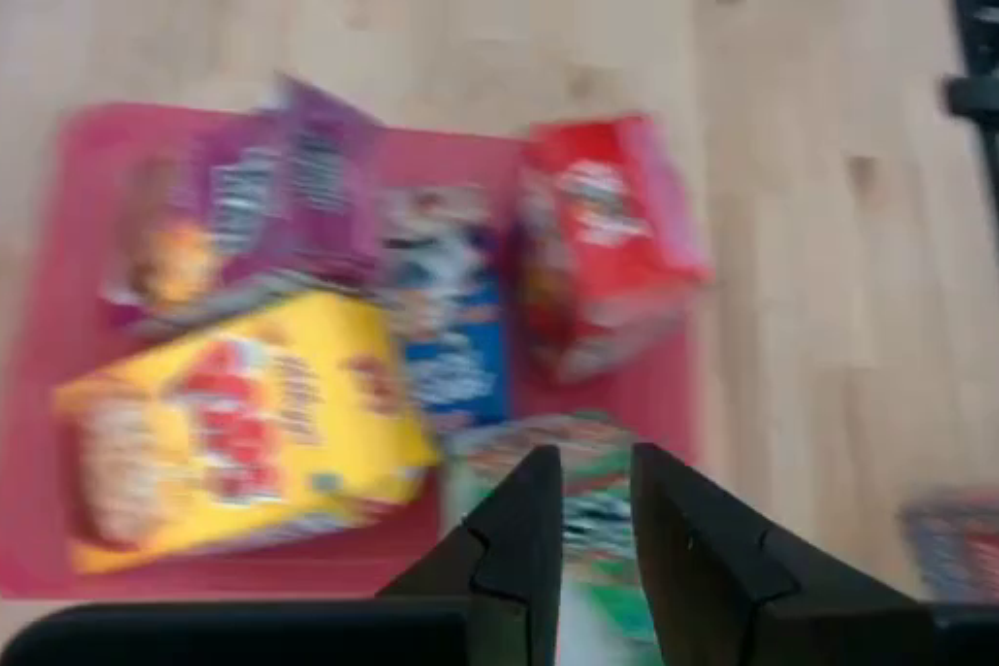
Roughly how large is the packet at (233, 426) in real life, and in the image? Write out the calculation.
Actual size ~ 12.6 cm
Edges: (76, 455), (405, 396)
Apparent size = sqrt((405 - 76)**2 + (455 - 396)**2) = 334 px
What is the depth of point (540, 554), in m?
0.068
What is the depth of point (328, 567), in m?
0.275
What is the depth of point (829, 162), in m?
0.373
